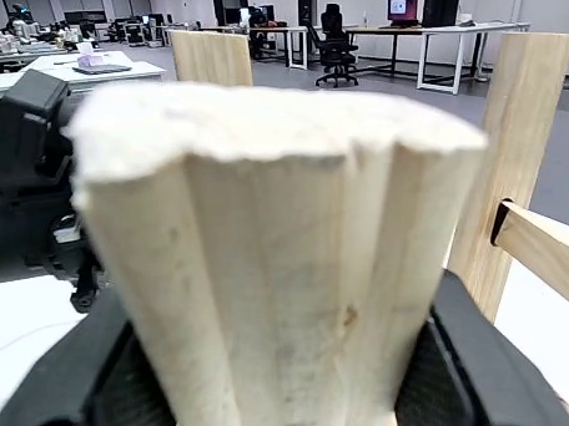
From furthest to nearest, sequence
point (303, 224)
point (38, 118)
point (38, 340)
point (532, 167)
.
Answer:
point (38, 340), point (532, 167), point (38, 118), point (303, 224)

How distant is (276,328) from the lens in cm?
6.1

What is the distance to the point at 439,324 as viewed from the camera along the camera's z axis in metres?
0.061

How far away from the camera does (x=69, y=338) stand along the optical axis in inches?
2.39

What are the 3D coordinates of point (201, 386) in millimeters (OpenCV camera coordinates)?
(-14, 30, 65)

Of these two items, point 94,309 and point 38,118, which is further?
point 38,118

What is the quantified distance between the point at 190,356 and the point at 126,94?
44 mm

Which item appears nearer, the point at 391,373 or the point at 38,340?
the point at 391,373

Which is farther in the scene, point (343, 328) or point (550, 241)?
point (550, 241)

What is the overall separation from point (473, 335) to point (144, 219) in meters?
0.053

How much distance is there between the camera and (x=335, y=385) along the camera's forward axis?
68mm

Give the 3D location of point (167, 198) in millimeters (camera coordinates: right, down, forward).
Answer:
(-16, -2, 52)

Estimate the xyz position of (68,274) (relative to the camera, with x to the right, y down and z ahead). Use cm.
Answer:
(-11.0, 3.2, 19.4)

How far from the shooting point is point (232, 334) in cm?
6.1

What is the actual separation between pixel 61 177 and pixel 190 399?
0.498 ft

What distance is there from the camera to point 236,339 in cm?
6.2

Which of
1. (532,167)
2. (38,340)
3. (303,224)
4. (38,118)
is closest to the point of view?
(303,224)

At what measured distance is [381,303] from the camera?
61mm

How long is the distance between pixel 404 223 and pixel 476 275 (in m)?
0.209

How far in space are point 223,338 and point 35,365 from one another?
0.028 m

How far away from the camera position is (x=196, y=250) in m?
0.056

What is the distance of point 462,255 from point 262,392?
0.672 ft

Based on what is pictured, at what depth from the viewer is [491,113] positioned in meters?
0.214
